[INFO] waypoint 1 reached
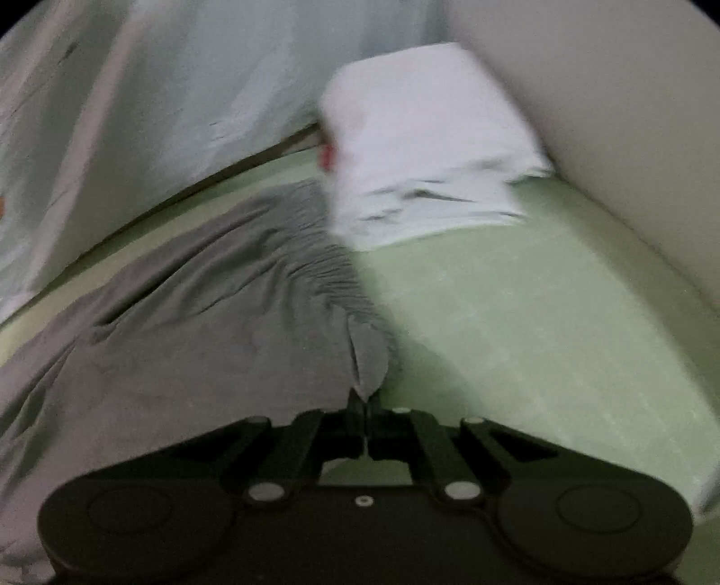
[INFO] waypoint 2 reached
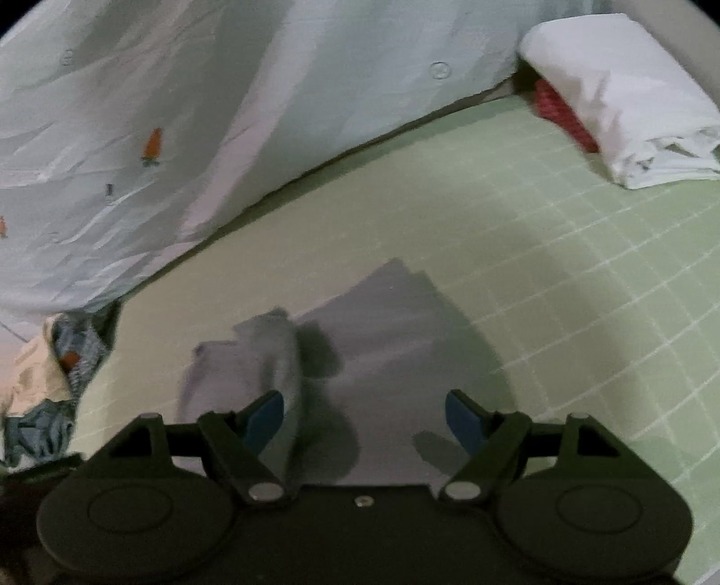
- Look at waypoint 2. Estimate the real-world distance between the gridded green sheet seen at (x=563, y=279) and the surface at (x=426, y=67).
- 333 millimeters
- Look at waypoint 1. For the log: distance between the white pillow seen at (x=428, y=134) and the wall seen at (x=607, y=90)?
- 213 millimeters
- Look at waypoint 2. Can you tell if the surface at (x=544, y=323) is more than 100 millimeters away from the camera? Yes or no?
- yes
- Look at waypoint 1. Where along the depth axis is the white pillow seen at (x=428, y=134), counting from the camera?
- 259 millimeters
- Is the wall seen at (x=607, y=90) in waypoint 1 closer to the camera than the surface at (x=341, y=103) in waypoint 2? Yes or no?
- yes
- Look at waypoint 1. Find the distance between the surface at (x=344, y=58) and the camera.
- 393 millimeters
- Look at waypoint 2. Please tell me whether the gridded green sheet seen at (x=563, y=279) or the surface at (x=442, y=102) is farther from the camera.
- the surface at (x=442, y=102)
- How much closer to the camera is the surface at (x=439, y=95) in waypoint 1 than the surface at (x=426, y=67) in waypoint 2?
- 78 millimeters
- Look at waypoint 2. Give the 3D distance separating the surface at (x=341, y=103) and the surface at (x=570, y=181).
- 298 millimeters
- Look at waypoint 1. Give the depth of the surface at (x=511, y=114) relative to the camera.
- 268 millimeters
